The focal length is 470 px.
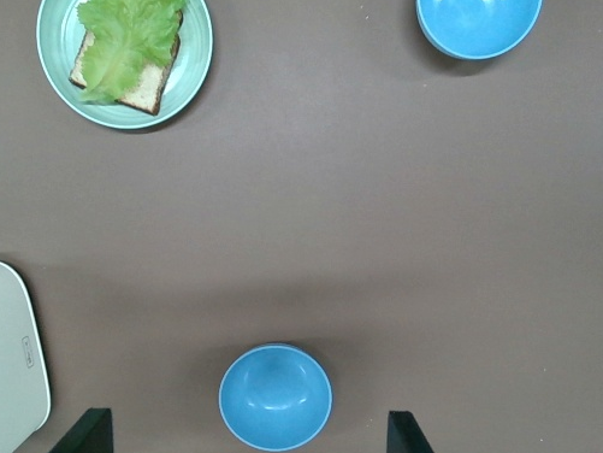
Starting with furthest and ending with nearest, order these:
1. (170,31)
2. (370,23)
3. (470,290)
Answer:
(470,290) > (370,23) > (170,31)

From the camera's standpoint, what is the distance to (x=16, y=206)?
0.562 meters

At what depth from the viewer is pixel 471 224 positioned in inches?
23.10

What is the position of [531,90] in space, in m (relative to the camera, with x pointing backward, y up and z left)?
(-0.574, 0.162, -0.275)

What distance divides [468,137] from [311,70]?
8.14 inches

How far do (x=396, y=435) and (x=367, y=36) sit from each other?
1.685 ft

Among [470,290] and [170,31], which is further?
[470,290]

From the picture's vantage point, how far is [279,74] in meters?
0.560

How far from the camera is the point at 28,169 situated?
1.830 feet

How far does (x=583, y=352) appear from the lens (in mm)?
609

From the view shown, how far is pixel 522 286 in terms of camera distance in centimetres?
59.7

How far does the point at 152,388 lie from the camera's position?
1.941ft

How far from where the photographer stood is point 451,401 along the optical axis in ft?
1.998

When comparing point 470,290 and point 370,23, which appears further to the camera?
point 470,290

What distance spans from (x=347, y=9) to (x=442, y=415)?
0.522 meters

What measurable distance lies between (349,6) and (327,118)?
0.428 feet

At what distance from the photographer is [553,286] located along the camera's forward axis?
1.964 ft

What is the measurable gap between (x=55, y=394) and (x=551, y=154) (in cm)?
69.9

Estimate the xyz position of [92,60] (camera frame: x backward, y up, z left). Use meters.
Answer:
(-0.513, 0.184, 0.233)

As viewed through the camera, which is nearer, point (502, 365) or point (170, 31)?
point (170, 31)

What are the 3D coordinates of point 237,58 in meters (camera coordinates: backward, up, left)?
(-0.557, 0.198, 0.076)

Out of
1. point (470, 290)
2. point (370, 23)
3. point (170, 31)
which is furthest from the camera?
point (470, 290)

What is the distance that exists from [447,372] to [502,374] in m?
0.073
